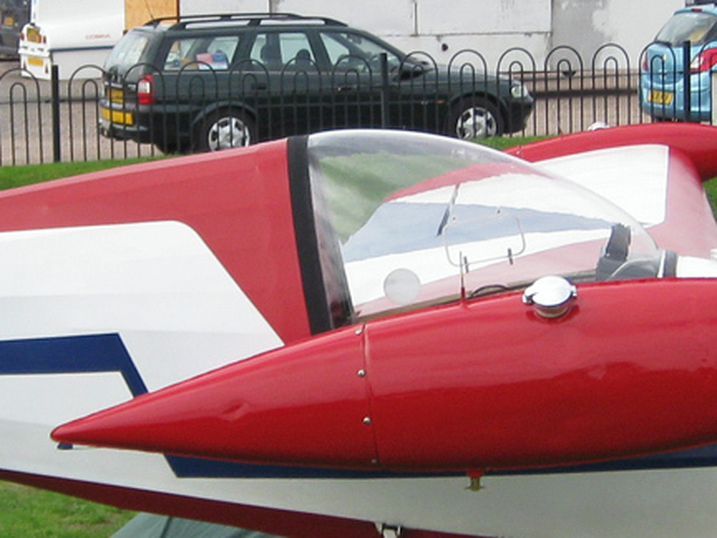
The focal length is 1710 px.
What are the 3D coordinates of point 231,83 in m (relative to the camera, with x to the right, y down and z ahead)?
(-1.37, -1.98, 18.42)

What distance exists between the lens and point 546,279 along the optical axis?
5369 millimetres

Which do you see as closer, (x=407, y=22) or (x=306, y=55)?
(x=306, y=55)

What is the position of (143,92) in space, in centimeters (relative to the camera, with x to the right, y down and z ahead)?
(-231, -190, 1837)

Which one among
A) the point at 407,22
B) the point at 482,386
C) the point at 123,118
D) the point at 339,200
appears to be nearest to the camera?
the point at 482,386

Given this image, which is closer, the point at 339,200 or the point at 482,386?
the point at 482,386

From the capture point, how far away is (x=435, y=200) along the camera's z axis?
20.6 feet

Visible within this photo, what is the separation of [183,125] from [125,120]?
2.22 ft

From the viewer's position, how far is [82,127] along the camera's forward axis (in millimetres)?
21846

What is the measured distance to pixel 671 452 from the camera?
19.1ft

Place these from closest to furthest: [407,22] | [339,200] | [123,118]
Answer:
[339,200]
[123,118]
[407,22]

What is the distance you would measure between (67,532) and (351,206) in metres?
3.82

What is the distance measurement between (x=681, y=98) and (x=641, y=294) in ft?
47.1

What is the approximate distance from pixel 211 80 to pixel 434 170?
1222cm

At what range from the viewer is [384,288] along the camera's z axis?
6.10 m

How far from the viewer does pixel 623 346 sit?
5293 millimetres

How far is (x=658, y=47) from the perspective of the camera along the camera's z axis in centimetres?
2159

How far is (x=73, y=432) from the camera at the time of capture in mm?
5373

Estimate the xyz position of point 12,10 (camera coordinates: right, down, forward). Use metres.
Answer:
(-6.48, -4.83, 31.91)

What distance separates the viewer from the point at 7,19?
32048 millimetres

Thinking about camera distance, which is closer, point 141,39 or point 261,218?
point 261,218

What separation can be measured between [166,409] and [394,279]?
1.09 meters

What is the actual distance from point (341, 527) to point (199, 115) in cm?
1231
